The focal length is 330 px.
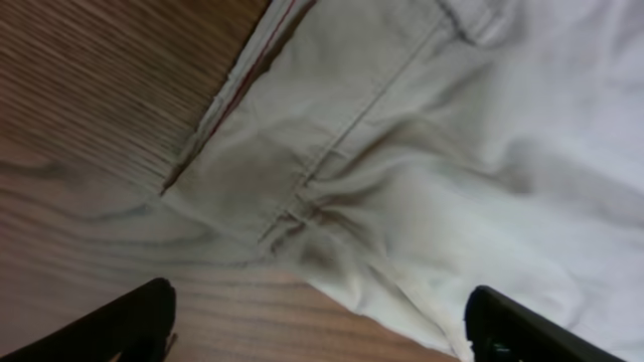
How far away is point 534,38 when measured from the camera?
13.5 cm

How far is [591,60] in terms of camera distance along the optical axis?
0.142 meters

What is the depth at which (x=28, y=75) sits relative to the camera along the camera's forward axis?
120mm

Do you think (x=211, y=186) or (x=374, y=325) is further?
(x=374, y=325)

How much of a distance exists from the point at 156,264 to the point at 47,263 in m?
0.048

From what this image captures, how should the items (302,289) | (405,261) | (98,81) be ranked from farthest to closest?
(302,289), (405,261), (98,81)

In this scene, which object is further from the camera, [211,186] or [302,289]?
[302,289]

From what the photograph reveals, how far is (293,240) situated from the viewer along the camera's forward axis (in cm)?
14.7

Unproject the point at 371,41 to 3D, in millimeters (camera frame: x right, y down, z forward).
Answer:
(19, -56, 129)

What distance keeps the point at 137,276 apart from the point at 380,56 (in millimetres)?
154

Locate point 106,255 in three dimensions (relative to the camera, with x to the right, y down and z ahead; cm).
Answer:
(-10.4, 3.5, 15.5)

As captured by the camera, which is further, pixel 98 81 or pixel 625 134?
pixel 625 134

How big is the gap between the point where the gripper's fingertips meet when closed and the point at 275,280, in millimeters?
83

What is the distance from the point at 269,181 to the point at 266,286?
6.4cm

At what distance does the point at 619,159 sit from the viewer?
0.536 ft

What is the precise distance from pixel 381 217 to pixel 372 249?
0.016 metres

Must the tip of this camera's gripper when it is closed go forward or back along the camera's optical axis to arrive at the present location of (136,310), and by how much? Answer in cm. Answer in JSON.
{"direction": "back", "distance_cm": 1.9}

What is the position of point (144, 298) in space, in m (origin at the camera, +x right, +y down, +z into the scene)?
(-0.044, 0.029, 0.080)

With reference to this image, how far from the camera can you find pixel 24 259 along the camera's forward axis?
0.150m

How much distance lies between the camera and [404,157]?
0.464 ft

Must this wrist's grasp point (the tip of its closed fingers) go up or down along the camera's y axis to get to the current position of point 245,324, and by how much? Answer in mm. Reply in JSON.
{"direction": "down", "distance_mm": 46}

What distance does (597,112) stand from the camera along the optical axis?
0.152m

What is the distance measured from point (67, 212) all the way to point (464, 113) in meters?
0.182

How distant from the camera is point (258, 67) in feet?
0.418

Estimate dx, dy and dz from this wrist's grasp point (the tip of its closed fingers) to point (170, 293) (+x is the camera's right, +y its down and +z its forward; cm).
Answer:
(-4.4, -0.1, 0.1)

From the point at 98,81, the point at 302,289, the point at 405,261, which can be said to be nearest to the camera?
the point at 98,81

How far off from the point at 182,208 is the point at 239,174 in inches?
1.31
